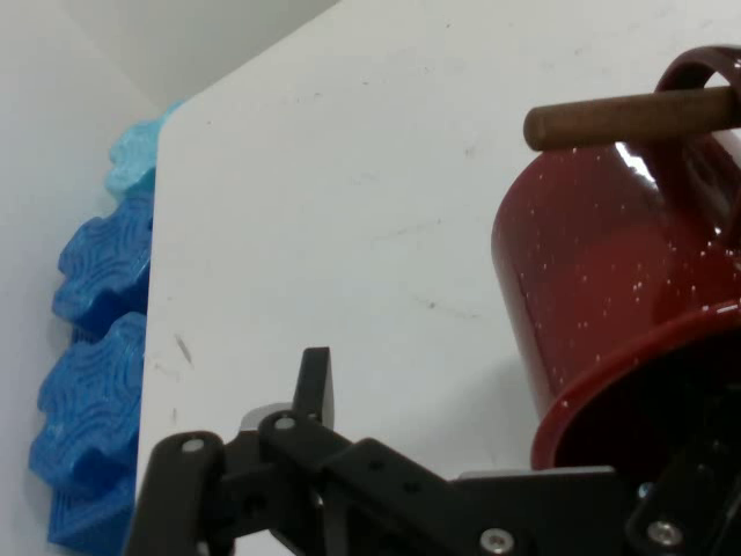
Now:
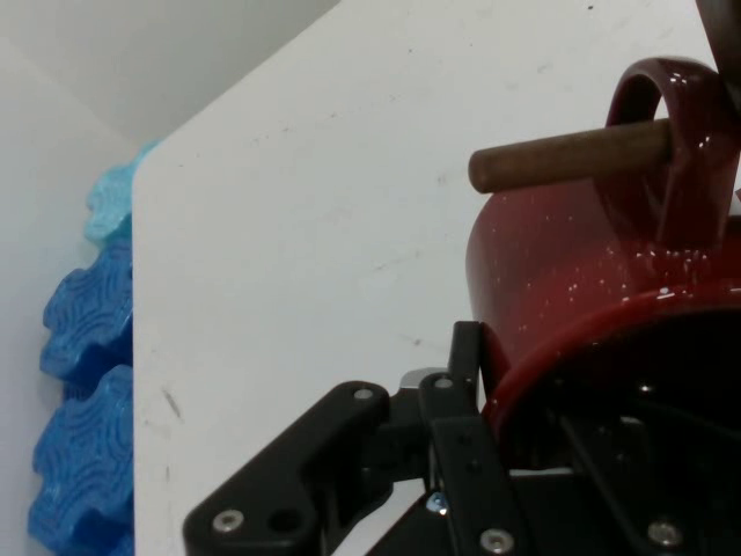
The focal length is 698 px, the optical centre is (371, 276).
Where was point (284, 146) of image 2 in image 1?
[313, 110]
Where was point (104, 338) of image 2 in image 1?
[119, 285]
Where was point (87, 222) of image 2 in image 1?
[108, 174]
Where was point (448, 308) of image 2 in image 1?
[467, 273]
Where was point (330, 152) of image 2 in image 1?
[360, 119]
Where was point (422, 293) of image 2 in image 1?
[441, 259]
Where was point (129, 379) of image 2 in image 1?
[141, 325]
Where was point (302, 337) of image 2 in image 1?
[318, 294]
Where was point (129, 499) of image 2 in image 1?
[132, 440]
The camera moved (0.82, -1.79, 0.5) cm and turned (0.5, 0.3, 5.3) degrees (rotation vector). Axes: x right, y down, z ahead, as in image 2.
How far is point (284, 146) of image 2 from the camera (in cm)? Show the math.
Match in image 1: (313, 110)
Lens distortion: small
With the camera's turn undone = (313, 110) rotated by (-0.5, -0.3, -5.3) degrees = (295, 123)
Disparity in y = 123 - 146 = -23 px
Pixels from centre = 123 - 276 = -153 px
Depth = (focal length * move down - pixels from centre * move ahead) / disparity = (698 * (-1.79) - (-153) * 0.5) / (-23) = (-1249.42 - (-76.5)) / (-23) = -1172.92 / (-23) = 51.0 cm
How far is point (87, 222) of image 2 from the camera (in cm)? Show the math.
Match in image 1: (108, 174)
Lens distortion: small
With the camera's turn undone = (108, 174) rotated by (-0.5, -0.3, -5.3) degrees = (96, 205)
Disparity in y = 205 - 222 = -17 px
Pixels from centre = 205 - 276 = -71 px
Depth = (focal length * move down - pixels from centre * move ahead) / disparity = (698 * (-1.79) - (-71) * 0.5) / (-17) = (-1249.42 - (-35.5)) / (-17) = -1213.92 / (-17) = 71.4 cm
